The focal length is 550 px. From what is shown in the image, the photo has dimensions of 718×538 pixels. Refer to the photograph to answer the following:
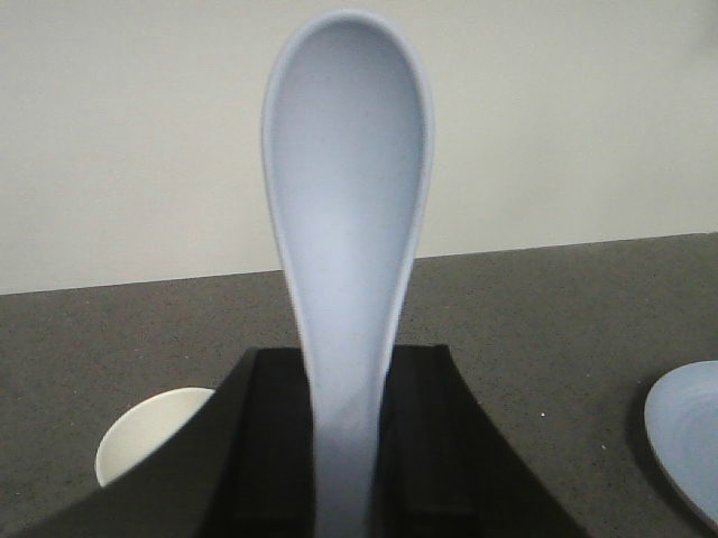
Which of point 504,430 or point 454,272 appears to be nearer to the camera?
point 504,430

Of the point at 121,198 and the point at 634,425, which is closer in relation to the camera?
the point at 634,425

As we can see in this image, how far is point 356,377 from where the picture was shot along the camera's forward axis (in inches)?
3.81

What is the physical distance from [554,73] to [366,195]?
648 mm

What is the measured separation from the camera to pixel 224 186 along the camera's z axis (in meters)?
0.678

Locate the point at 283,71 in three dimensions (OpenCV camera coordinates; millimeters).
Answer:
(-11, -32, 102)

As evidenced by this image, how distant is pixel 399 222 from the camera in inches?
4.09

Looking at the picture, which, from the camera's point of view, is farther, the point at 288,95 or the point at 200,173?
the point at 200,173

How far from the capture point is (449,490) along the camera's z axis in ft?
0.232

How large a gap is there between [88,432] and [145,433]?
0.180 metres

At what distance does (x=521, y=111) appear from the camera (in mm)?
687

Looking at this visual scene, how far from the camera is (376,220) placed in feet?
0.344

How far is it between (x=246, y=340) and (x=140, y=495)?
1.831 feet

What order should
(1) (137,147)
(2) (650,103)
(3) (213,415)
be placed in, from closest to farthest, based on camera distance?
(3) (213,415) → (1) (137,147) → (2) (650,103)

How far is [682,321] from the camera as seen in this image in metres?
0.632

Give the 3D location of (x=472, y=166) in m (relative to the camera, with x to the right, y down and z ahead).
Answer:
(0.165, -0.102, 0.712)

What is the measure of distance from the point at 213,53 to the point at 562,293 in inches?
19.62

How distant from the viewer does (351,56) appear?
0.335 ft

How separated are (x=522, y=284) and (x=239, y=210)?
370 millimetres

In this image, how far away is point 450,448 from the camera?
0.260 feet

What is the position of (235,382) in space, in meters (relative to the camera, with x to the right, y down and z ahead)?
(-0.019, 0.024, 0.095)

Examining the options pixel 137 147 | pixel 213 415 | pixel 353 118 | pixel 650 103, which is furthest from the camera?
pixel 650 103

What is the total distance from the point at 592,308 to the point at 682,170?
0.266m
